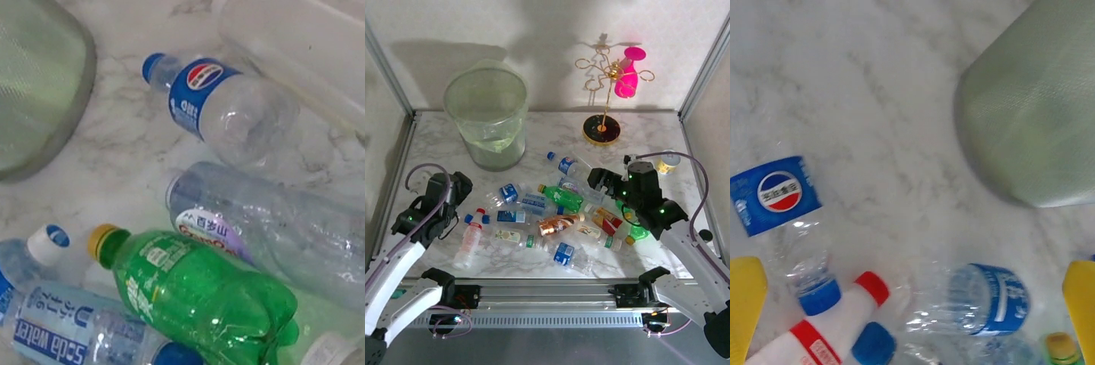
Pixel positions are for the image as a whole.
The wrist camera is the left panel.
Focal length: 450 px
The distance between the lens and the green bottle located at column 201, row 298 is 26 centimetres.
The real-world width of the green bottle located at column 201, row 298 is close to 6 centimetres.
